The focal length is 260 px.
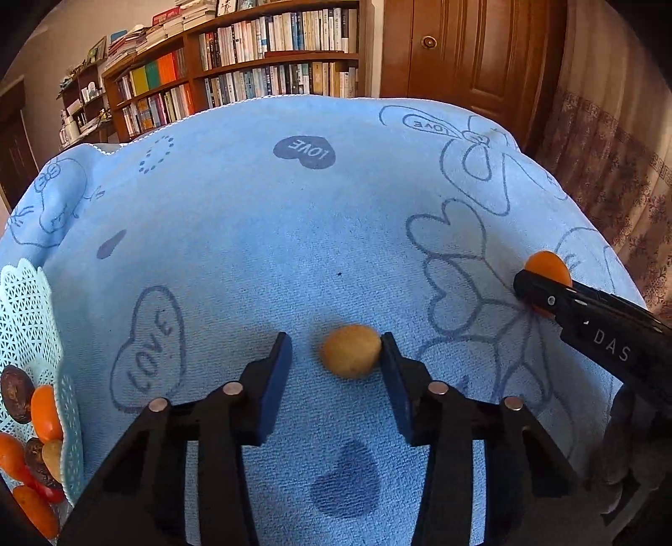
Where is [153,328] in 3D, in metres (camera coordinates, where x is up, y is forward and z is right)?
(-0.032, 0.125, -0.107)

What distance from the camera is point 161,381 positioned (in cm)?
10.7

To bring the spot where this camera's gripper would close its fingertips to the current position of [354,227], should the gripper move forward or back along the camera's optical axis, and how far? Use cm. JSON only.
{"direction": "forward", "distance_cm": 4.4}

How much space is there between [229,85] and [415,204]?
1.230 meters

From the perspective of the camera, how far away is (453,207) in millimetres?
192

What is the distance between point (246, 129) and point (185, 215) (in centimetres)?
16.0

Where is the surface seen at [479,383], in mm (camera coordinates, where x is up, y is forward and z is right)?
(-57, 111, 76)

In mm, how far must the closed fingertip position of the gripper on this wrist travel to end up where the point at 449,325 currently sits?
65

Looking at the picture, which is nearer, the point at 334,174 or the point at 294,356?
the point at 294,356

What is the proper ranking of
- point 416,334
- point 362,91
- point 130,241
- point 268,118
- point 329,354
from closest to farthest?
point 329,354 → point 416,334 → point 130,241 → point 268,118 → point 362,91

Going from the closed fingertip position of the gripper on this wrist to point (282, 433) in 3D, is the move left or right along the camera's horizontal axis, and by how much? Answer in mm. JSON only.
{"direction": "left", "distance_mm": 23}

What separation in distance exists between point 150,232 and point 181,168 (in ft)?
0.345

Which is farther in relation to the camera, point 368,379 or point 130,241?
point 130,241

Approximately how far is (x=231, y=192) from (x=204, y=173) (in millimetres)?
57

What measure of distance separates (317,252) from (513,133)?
52.33 inches

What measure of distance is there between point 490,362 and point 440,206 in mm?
128

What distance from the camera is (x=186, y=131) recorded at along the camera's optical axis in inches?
10.72

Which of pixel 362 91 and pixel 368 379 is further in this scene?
pixel 362 91

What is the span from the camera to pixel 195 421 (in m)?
0.062

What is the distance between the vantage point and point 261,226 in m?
0.175

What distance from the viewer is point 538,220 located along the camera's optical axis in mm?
194

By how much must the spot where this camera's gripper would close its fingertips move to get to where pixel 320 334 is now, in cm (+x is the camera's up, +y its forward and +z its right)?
(0.5, -0.1, -0.6)

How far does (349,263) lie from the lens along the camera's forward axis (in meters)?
0.157

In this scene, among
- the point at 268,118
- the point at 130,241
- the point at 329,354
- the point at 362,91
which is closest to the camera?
the point at 329,354

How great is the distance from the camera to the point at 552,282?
4.25 inches

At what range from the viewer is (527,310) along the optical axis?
0.446 ft

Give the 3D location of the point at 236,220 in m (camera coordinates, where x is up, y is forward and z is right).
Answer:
(0.041, 0.179, -0.071)
